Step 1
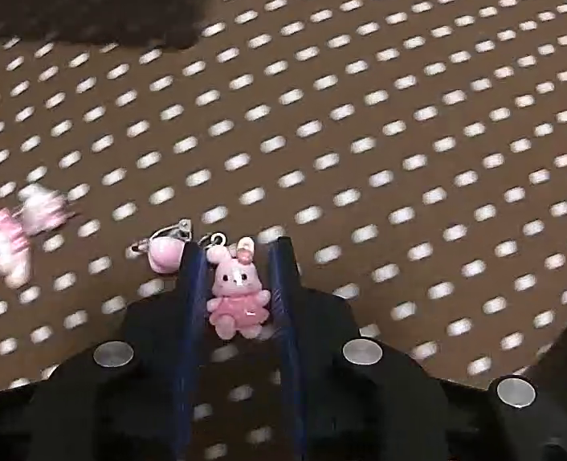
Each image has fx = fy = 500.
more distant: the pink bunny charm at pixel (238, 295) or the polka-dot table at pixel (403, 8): polka-dot table
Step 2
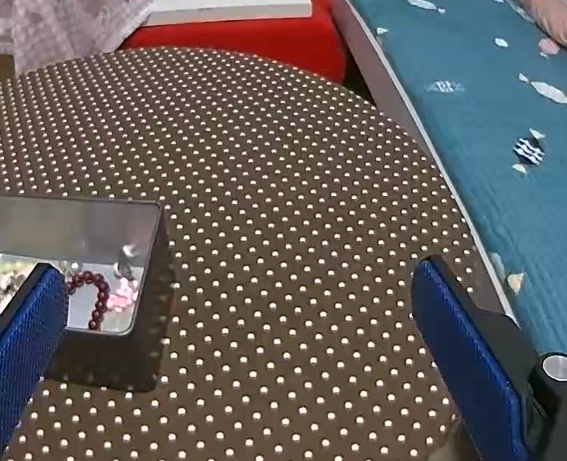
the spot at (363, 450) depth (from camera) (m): 0.258
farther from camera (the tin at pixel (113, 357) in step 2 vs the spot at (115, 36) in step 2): spot at (115, 36) in step 2
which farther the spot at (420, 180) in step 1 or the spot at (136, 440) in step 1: spot at (420, 180) in step 1
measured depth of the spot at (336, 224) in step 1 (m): 0.138
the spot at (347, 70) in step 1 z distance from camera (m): 0.152
